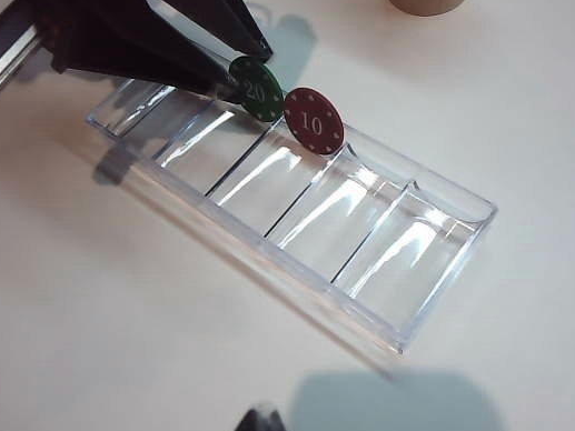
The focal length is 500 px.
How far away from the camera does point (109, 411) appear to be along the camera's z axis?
23.0 cm

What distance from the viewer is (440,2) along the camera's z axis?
0.303 meters

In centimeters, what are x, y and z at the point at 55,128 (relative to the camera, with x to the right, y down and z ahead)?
(-14.1, -5.3, 31.5)

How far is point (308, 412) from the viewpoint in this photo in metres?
0.216

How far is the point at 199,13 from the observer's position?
254 millimetres

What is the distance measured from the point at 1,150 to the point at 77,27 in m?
0.132

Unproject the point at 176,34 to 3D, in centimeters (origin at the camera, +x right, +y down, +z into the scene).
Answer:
(-4.9, -8.0, 22.7)

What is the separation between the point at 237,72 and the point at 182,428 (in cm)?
17.8

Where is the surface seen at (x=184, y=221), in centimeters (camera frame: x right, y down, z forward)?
(-5.5, 0.3, 27.0)

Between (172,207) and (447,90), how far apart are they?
0.167 meters

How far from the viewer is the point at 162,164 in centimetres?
28.9

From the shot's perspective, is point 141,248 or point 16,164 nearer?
point 141,248

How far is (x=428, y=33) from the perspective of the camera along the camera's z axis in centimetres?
30.7

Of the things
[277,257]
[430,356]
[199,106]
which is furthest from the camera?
[199,106]

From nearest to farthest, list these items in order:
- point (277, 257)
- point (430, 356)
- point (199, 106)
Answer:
point (430, 356) → point (277, 257) → point (199, 106)

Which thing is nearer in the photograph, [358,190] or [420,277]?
[420,277]

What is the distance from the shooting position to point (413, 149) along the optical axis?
27.0 cm

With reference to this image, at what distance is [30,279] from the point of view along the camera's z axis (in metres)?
0.268

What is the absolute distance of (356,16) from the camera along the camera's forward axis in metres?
0.323

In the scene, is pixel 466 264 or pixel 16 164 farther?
pixel 16 164

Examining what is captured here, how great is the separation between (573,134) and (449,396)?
0.496 feet

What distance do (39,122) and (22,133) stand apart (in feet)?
0.038

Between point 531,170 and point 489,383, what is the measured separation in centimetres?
11.0
